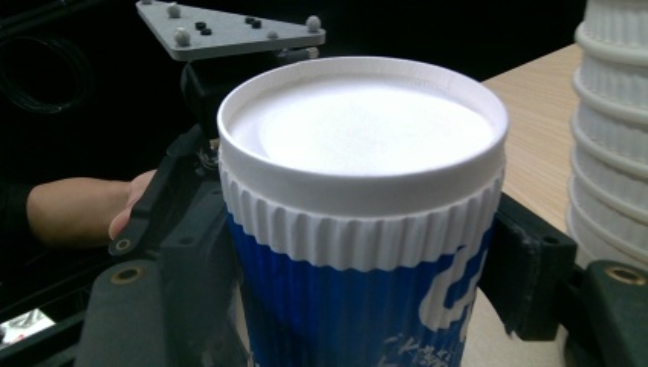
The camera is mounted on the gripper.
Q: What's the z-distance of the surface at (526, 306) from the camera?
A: Approx. 72 mm.
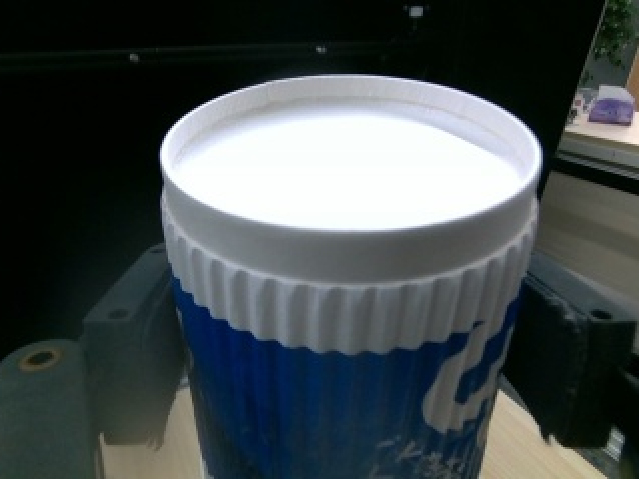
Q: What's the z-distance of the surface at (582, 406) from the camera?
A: Approx. 74 mm.
